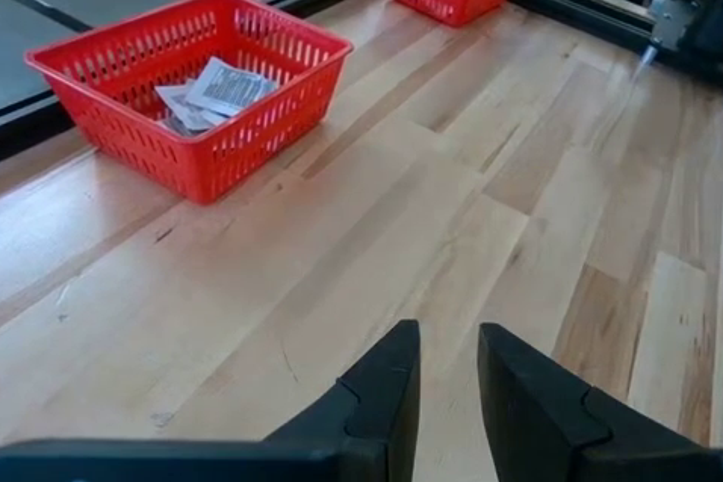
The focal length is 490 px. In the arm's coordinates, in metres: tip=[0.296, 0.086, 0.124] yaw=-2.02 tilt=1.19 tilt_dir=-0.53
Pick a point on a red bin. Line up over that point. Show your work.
Red bin: at (105, 68)
Going straight down, the gripper lands: below the picture
Error right in the picture ≈ -0.189 m
Error up in the picture ≈ 0.225 m
Picture right, in the arm's axes = (cos(yaw), sin(yaw)) = (cos(-2.02), sin(-2.02)) = (-0.434, -0.901)
Picture up, in the arm's axes = (-sin(yaw), cos(yaw)) = (0.901, -0.434)
Move = error right × picture right + error up × picture up = -0.189 × (-0.434, -0.901) + 0.225 × (0.901, -0.434) = (0.285, 0.073) m
Target = tip + move = (0.296, 0.086) + (0.285, 0.073) = (0.581, 0.159) m
Length of the move = √(0.285² + 0.073²) = 0.294 m
Lined up before the move (within 0.02 m)? 0.294 ≥ 0.02, so no
